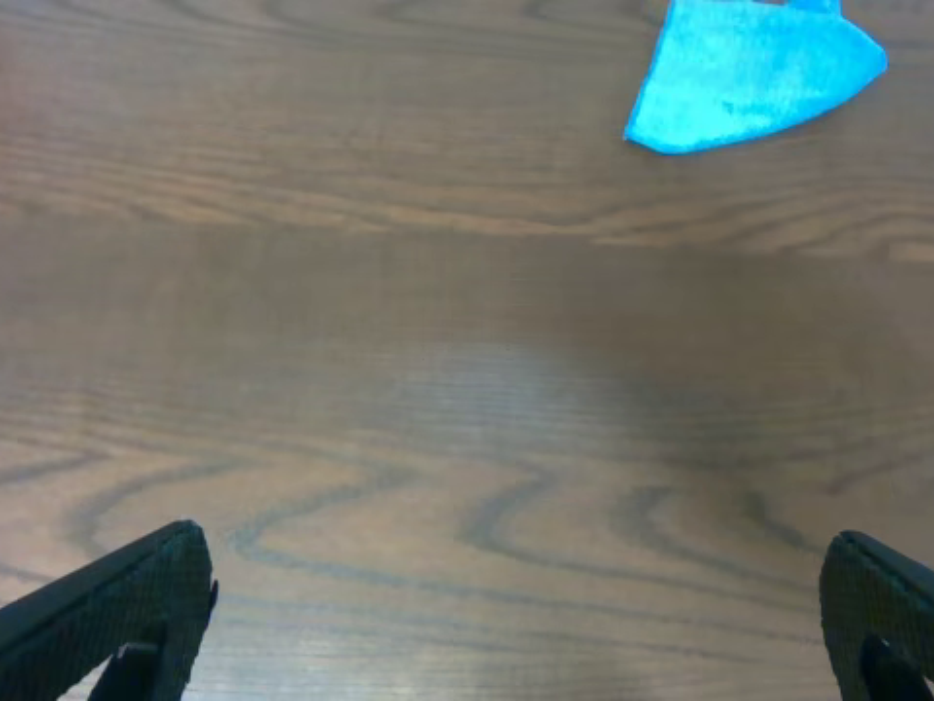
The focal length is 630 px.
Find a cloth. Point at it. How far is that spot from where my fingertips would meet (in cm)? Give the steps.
Where the fingertips would meet: at (508, 579), depth ~ 9.5 cm
Cloth: at (763, 65), depth ~ 51.6 cm
Forward = object depth - fingertip depth = 51.6 - 9.5 = 42.1 cm
Right of the fingertips ~ 20.9 cm
Down from the fingertips ~ -26.7 cm
Total distance = sqrt(forward**2 + right**2 + down**2) = sqrt(42.1**2 + 20.9**2 + (-26.7)**2) = 54.1 cm
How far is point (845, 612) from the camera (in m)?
0.089
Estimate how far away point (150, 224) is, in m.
0.465
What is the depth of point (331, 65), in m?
0.540
